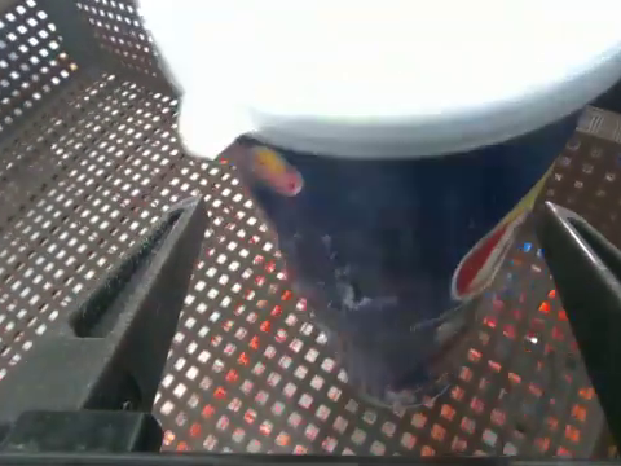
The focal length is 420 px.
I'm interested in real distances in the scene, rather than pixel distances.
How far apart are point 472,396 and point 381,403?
0.047 m

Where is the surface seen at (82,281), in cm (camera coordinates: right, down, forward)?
(-15.0, 3.2, 28.8)

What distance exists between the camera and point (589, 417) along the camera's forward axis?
0.637 feet

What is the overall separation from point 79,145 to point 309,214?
1.136 feet

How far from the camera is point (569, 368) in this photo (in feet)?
0.679

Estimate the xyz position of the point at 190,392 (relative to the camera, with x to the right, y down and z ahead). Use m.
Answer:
(-0.066, 0.088, 0.237)

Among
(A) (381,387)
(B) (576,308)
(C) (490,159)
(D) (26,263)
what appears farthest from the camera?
(D) (26,263)

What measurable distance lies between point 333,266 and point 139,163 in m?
0.285

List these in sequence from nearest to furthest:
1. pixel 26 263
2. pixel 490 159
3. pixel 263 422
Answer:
pixel 490 159 < pixel 263 422 < pixel 26 263

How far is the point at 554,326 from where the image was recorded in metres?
0.219

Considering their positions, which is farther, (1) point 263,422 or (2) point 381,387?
(1) point 263,422

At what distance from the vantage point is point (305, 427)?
8.53 inches

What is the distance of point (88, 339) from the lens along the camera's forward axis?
0.255 ft

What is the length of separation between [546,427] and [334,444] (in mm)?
103

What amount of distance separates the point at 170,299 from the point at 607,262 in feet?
0.333

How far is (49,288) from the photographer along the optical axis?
0.954 feet

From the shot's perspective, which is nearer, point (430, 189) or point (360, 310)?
point (430, 189)

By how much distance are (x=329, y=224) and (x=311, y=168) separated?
1.6 cm

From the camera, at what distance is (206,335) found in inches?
9.94

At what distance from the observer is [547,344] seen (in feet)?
0.705

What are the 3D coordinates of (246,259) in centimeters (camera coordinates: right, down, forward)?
(-4.1, 1.7, 27.5)

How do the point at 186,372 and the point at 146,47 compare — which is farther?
the point at 146,47

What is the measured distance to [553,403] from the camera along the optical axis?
0.201 metres
